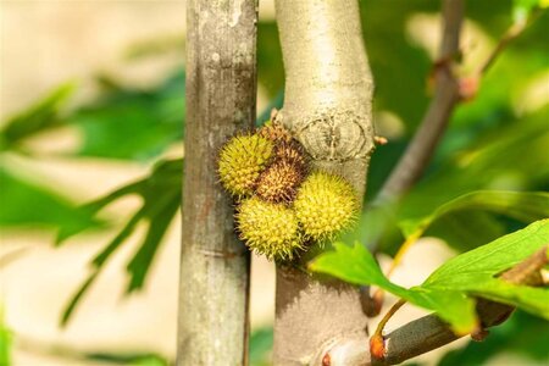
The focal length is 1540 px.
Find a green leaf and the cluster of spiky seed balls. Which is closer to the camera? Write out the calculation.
Green leaf: pixel (373, 275), depth ≈ 51.8 cm
Cluster of spiky seed balls: pixel (282, 194), depth ≈ 58.1 cm
Depths: 51.8 < 58.1
Closer: green leaf
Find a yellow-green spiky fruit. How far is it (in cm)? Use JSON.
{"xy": [326, 206], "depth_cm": 57.3}
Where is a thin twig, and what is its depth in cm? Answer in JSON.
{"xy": [505, 43], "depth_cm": 79.2}
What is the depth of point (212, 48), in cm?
58.8
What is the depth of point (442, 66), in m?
0.83
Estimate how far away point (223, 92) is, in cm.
59.1
